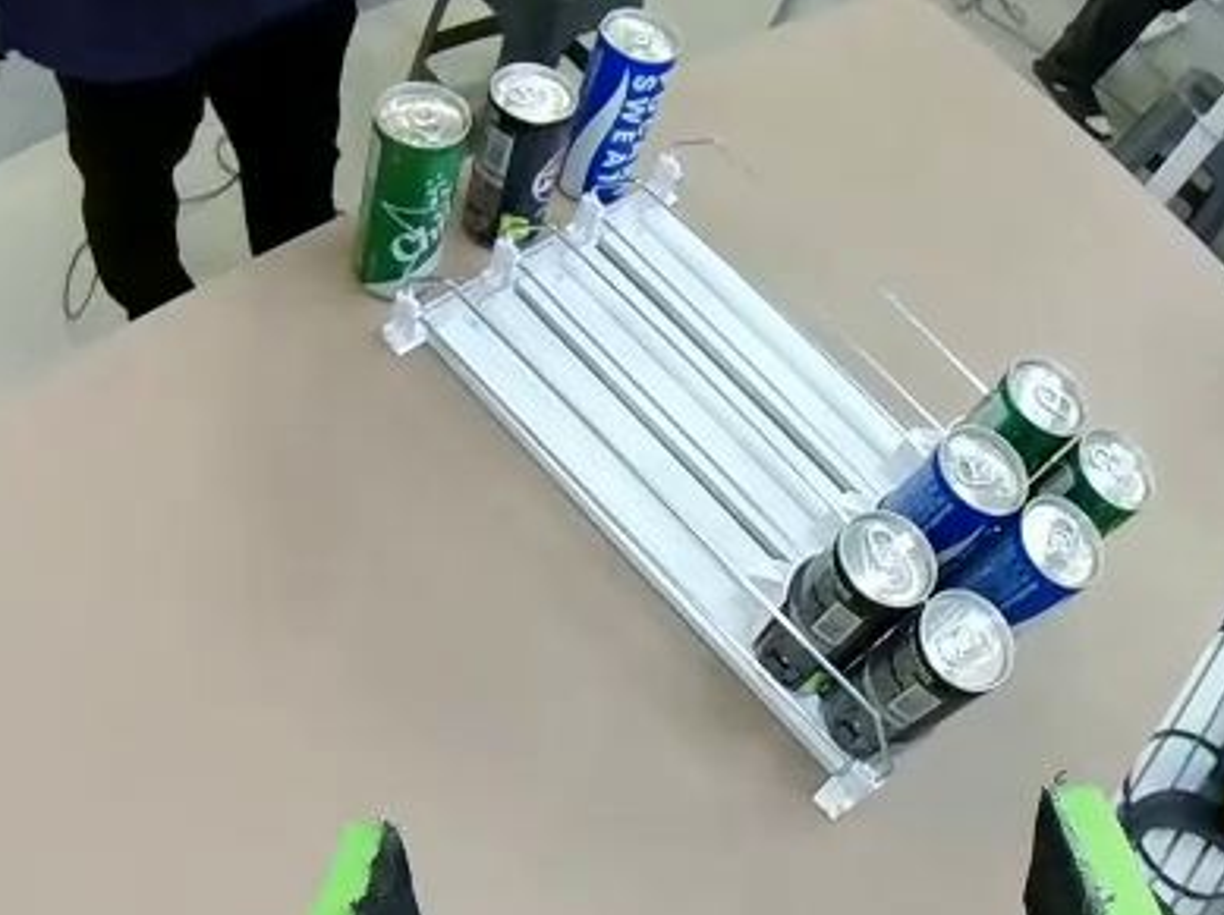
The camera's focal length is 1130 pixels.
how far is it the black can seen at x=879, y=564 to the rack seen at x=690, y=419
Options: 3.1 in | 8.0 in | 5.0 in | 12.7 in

8.0 in

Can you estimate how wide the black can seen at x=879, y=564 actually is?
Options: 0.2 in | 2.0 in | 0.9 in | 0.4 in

2.0 in

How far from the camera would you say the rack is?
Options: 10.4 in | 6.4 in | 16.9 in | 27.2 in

27.2 in

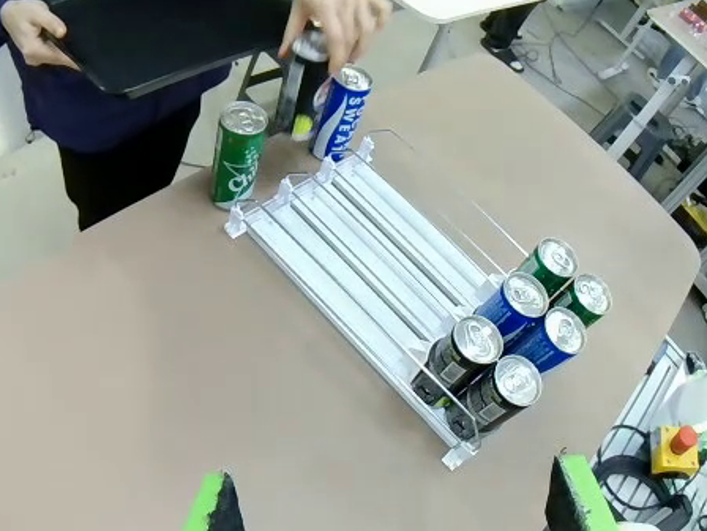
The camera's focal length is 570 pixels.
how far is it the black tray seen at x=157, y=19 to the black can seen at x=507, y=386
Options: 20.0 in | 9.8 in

20.0 in

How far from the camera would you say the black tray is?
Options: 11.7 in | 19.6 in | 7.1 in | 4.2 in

19.6 in

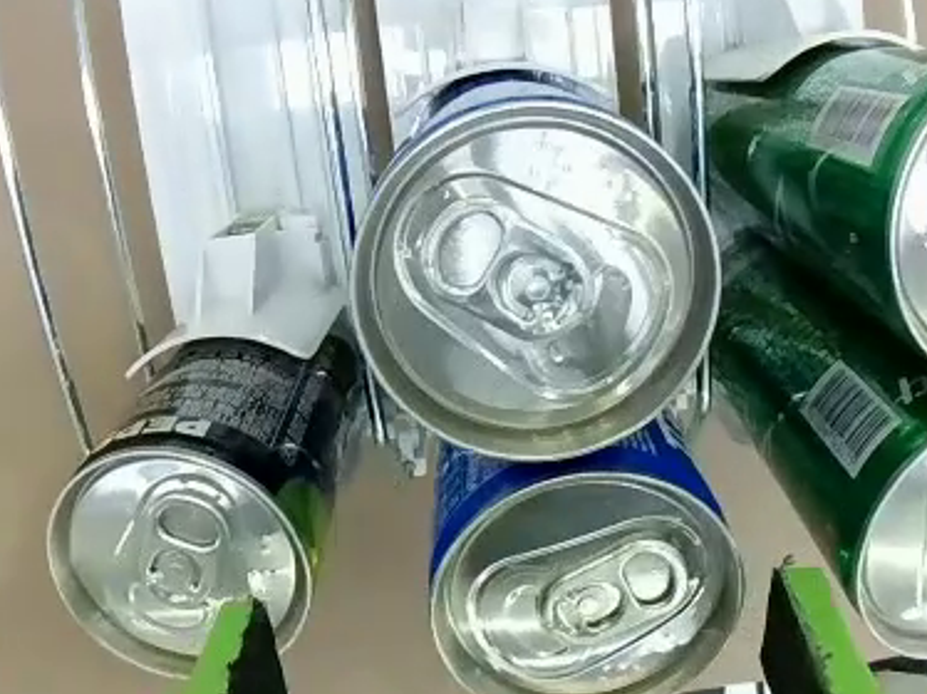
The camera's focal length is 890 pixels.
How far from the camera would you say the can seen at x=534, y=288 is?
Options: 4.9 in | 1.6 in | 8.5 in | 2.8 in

4.9 in

